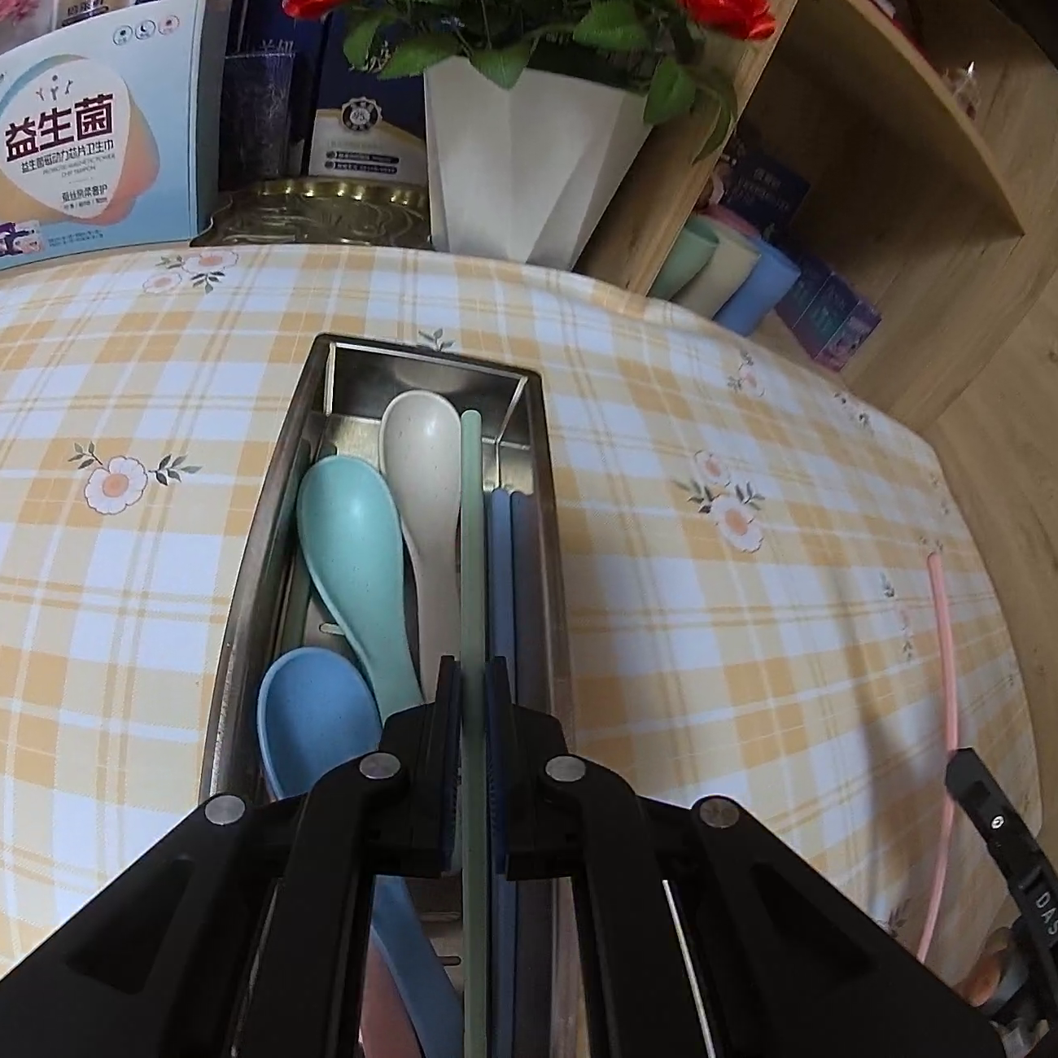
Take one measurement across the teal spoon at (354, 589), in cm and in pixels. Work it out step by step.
Actual size ≈ 2.9 cm
Edges: (320, 595), (402, 581)
Size in the image = √((402 − 320)² + (595 − 581)²) = 83 px
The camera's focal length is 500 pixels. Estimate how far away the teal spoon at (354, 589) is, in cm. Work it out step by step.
Depth = focal length × actual size ÷ size in the image = 500 × 2.9 ÷ 83 = 17.5 cm
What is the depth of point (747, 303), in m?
0.42
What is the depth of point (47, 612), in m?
0.14
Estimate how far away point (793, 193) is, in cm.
45.6
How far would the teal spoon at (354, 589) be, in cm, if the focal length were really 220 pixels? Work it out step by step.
Depth = focal length × actual size ÷ size in the image = 220 × 2.9 ÷ 83 = 7.7 cm
